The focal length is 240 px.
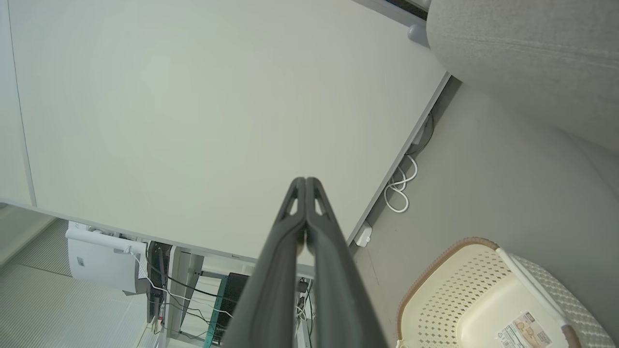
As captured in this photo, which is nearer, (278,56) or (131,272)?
(278,56)

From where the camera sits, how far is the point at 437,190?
0.70 meters

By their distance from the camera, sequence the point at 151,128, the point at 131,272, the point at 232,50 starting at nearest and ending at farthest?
the point at 232,50 < the point at 151,128 < the point at 131,272

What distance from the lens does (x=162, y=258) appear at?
43.75 inches

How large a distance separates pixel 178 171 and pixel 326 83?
55.6 cm

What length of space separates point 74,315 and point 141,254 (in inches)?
81.79

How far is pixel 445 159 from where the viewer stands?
0.70 m

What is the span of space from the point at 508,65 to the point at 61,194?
1226 millimetres

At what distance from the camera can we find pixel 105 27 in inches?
22.36

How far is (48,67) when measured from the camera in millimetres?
598

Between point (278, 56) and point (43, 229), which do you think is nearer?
point (278, 56)

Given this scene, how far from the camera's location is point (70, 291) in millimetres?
2320

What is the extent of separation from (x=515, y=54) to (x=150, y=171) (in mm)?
921

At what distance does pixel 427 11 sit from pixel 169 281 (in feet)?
4.93

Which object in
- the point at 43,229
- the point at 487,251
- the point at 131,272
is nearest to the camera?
the point at 487,251

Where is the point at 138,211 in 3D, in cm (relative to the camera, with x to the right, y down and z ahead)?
(-62.0, 14.6, 85.3)

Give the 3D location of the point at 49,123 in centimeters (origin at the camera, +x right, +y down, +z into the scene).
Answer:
(-77.8, -14.8, 67.3)

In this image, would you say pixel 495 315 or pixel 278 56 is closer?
pixel 495 315

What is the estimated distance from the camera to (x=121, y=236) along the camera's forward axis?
113.6cm

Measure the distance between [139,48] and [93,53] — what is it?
0.12 m

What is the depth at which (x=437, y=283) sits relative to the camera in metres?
0.46

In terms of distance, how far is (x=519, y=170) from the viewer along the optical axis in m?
0.49

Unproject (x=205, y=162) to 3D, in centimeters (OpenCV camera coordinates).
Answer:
(-33.3, -3.3, 77.1)
